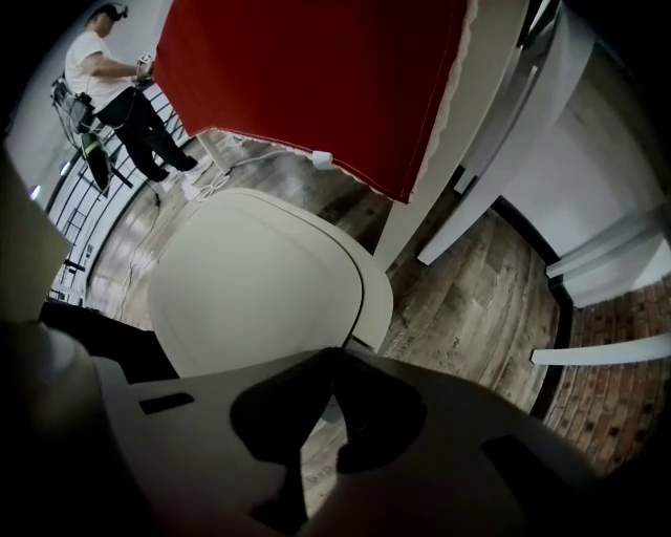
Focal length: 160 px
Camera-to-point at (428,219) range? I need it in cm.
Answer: 59.6 cm
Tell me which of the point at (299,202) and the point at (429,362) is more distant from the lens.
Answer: the point at (299,202)
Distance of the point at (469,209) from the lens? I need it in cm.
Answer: 27.0 cm
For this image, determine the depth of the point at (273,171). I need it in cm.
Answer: 77.3 cm
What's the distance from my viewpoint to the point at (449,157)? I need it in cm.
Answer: 11.7 cm
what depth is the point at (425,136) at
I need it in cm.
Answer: 8.7 cm
